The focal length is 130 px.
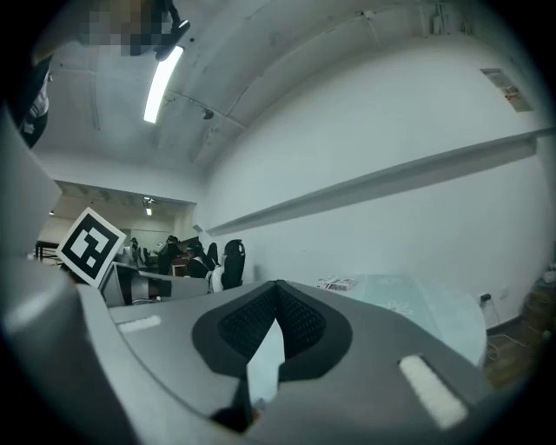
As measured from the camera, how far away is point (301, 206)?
134.1 cm

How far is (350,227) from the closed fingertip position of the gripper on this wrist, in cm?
107.7

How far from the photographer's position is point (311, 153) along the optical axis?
111.8 centimetres

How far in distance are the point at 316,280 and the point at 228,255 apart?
37.23 inches

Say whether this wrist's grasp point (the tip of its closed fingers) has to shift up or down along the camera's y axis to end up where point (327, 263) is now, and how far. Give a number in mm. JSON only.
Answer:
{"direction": "down", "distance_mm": 339}

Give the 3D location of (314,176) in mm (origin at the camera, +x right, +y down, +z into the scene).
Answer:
(307, -381, 1090)

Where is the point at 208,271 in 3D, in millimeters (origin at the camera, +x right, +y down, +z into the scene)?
(-794, 584, 1316)

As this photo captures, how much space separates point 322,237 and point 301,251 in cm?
27.2

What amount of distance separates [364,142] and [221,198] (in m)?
2.195

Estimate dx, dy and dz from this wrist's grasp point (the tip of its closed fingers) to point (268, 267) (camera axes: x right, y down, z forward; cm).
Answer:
(-12.5, 53.3, 145.2)

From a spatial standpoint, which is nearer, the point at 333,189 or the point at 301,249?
the point at 333,189

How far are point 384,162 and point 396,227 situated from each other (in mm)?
468

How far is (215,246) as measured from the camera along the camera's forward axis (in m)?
2.074

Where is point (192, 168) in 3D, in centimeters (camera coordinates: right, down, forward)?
(-208.7, -124.8, 272.4)

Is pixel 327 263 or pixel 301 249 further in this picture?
pixel 301 249

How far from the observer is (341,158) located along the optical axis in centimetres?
93.3

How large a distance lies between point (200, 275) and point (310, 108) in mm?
2170

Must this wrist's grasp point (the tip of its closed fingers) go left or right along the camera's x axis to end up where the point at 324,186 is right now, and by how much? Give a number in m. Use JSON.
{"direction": "right", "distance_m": 0.381}

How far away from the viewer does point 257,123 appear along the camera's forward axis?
174.7cm

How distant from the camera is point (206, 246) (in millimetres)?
2694

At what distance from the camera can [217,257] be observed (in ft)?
6.676

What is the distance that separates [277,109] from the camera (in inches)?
58.54

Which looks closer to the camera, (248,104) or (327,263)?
(327,263)

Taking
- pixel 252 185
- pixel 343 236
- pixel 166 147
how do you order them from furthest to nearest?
1. pixel 166 147
2. pixel 252 185
3. pixel 343 236

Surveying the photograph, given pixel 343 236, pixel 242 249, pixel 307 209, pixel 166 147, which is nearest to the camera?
pixel 343 236

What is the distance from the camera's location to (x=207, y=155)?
2542 millimetres

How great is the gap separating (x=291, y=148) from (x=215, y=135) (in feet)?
5.564
